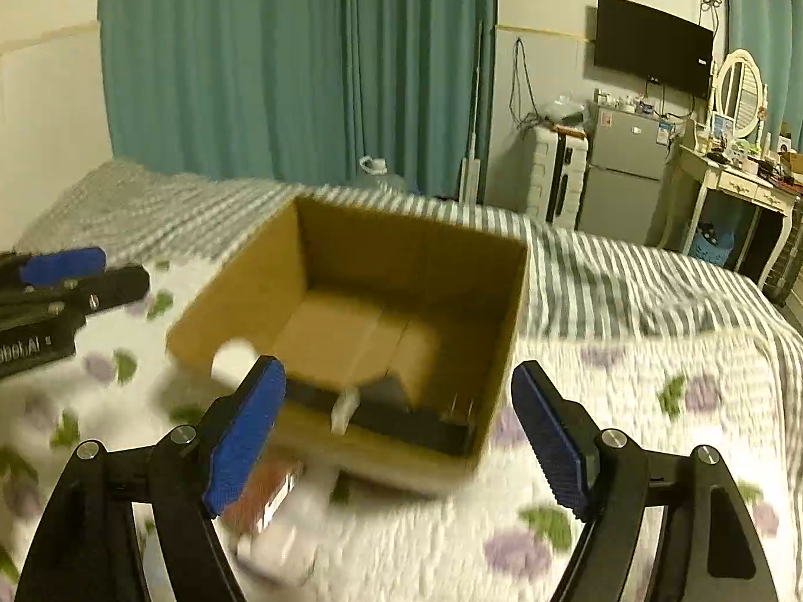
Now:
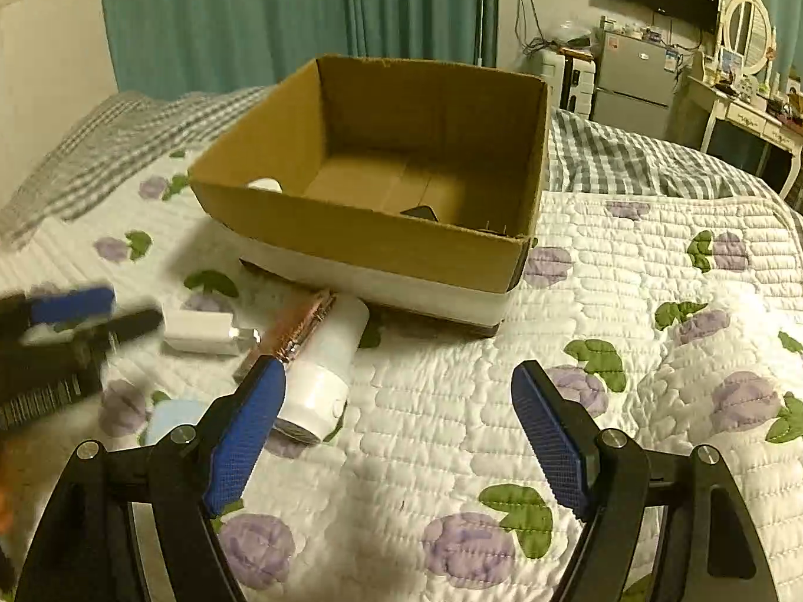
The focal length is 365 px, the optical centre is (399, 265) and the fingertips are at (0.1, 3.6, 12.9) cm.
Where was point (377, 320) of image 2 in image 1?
[346, 478]
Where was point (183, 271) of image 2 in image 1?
[168, 404]
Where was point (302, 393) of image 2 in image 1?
[277, 550]
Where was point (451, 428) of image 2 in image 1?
[406, 583]
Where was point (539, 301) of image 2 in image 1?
[500, 463]
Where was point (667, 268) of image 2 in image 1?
[634, 418]
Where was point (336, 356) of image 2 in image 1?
[307, 518]
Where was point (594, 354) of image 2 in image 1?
[545, 515]
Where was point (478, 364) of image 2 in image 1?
[436, 527]
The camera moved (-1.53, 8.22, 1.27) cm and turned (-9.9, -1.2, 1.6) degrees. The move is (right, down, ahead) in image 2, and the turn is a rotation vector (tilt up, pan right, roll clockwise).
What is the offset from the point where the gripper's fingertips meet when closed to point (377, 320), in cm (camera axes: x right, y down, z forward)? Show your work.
Match in image 1: (346, 478)
Lens distortion: too large to triangulate
Estimated depth ≈ 25.5 cm
Right of the camera = (x - centre x) × depth / focal length = (377 - 399) × 25.5 / 365 = -1.5 cm
Down from the camera = (y - centre y) × depth / focal length = (320 - 265) × 25.5 / 365 = 3.8 cm
Offset = (right, down, depth) - fingertips = (-1.5, 3.8, 25.5) - (0.1, 3.6, 12.9) = (-1.6, 0.2, 12.6) cm
Between the fingers? no
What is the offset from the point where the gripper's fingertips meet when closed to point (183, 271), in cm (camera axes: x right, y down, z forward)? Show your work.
Match in image 1: (168, 404)
Lens distortion: too large to triangulate
Estimated depth ≈ 28.5 cm
Right of the camera ≈ -19.3 cm
Down from the camera ≈ 0.6 cm
Offset = (right, down, depth) - fingertips = (-19.3, 0.6, 28.5) - (0.1, 3.6, 12.9) = (-19.4, -3.0, 15.6) cm
Between the fingers? no
